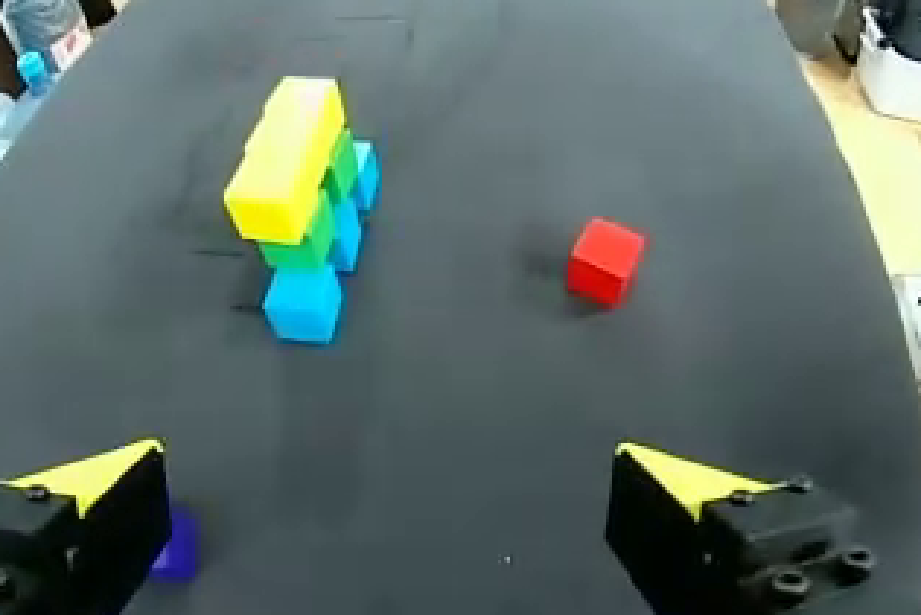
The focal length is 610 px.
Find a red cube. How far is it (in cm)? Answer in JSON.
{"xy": [607, 252], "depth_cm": 29.8}
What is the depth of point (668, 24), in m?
0.48
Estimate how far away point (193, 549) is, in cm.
24.8
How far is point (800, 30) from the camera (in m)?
1.58
